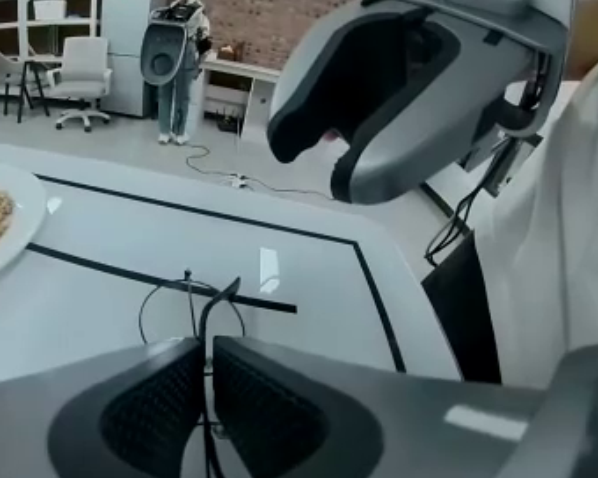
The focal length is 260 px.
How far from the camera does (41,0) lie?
3.860 feet

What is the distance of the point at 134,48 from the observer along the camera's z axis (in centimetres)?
185.3

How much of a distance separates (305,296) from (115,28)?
307.9cm

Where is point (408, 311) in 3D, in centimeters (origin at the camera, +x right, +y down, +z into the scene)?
(8.3, 5.4, 20.3)

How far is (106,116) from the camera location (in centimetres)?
200.8

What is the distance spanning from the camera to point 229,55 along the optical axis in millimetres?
2526

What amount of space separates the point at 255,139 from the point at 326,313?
111.98 inches

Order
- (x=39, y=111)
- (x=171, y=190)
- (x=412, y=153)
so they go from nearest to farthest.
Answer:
(x=412, y=153) < (x=171, y=190) < (x=39, y=111)

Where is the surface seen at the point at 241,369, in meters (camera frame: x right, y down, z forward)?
(-0.018, 0.049, 0.092)

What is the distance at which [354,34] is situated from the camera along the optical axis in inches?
4.45

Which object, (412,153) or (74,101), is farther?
(74,101)

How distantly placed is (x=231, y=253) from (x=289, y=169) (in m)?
2.35

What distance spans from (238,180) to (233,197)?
1.83m

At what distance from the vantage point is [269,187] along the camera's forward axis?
2.04 metres

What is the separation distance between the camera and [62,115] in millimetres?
1786

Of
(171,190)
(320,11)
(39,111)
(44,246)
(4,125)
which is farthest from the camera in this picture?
(320,11)

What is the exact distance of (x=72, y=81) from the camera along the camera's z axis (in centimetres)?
165.3

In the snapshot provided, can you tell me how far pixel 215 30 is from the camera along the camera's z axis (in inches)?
94.47

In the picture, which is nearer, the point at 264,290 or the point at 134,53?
the point at 264,290

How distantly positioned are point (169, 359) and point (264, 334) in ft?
0.21

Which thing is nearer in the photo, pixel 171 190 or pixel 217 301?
pixel 217 301

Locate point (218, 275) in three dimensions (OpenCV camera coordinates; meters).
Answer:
(-0.048, 0.023, 0.158)

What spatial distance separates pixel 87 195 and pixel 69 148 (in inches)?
87.43
